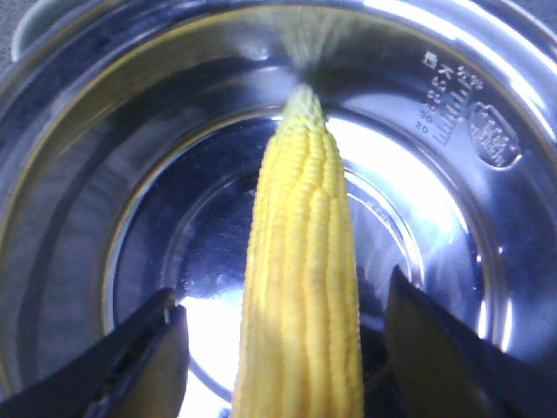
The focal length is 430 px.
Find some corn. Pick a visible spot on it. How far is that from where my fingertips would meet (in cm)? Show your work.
Where the fingertips would meet: at (286, 316), depth ≈ 11.7 cm
Corn: at (300, 353), depth ≈ 13.5 cm
Forward = object depth - fingertip depth = 13.5 - 11.7 = 1.8 cm
Right of the fingertips ≈ 0.5 cm
Down from the fingertips ≈ 1.6 cm
Total distance = √(forward² + right² + down²) = √(1.8² + 0.5² + 1.6²) = 2.5 cm
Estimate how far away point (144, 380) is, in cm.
8.6
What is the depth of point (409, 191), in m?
0.215
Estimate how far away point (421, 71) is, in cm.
17.9
